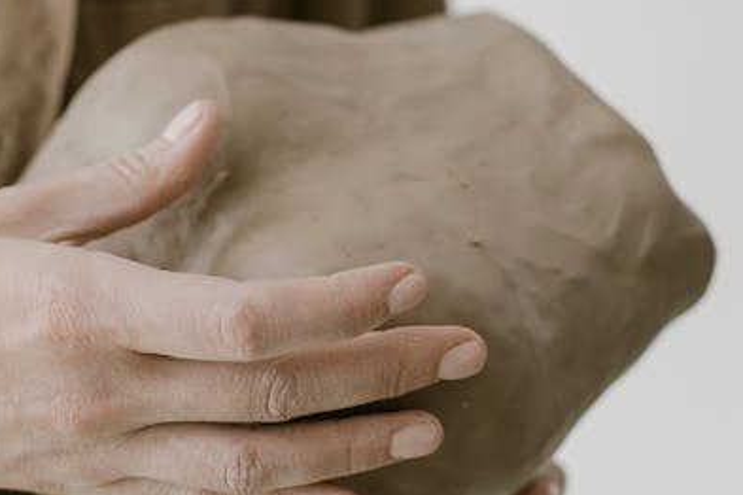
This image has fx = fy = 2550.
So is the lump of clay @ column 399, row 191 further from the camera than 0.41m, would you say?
Yes.

